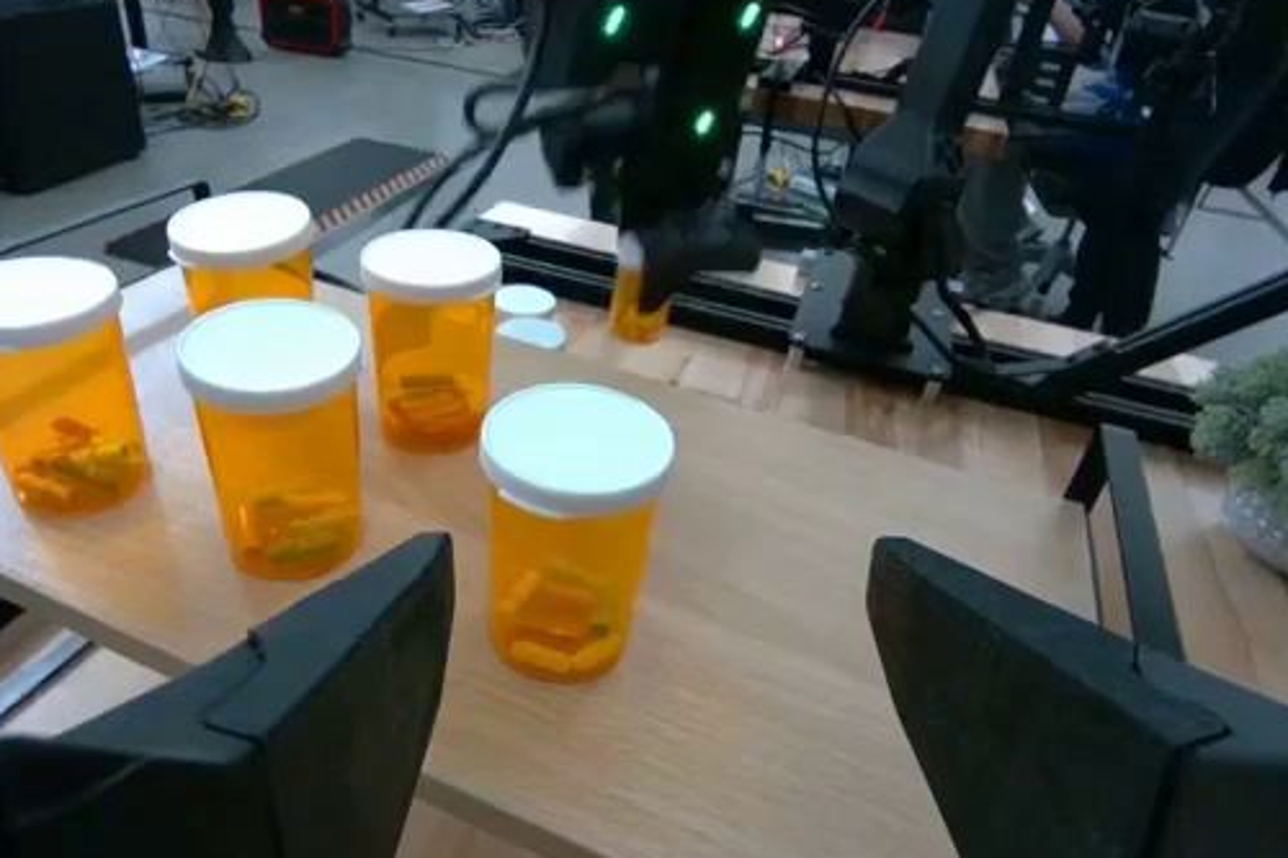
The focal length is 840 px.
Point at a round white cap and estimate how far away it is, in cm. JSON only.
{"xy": [269, 356], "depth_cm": 20.8}
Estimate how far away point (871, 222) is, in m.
0.590
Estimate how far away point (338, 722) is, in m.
0.070
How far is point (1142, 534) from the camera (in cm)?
23.8
